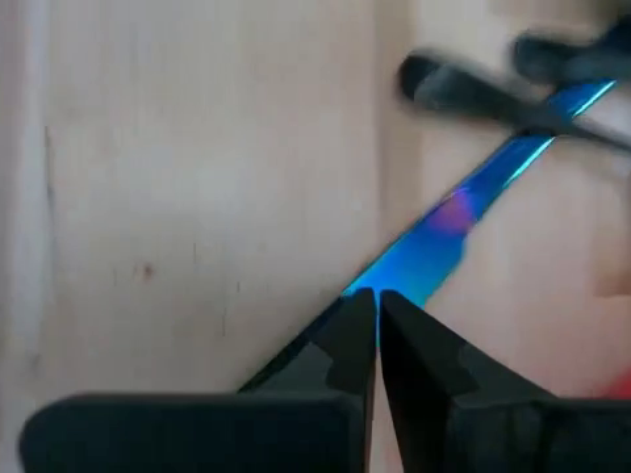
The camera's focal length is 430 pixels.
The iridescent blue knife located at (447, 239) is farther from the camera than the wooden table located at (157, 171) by 2 cm.
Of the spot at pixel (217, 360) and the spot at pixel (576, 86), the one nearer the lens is the spot at pixel (217, 360).
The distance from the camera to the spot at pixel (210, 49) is 12 cm.
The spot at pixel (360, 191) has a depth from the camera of 13 cm.
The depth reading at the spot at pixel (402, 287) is 13 cm.
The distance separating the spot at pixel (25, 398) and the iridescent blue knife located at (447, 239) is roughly 12 cm.
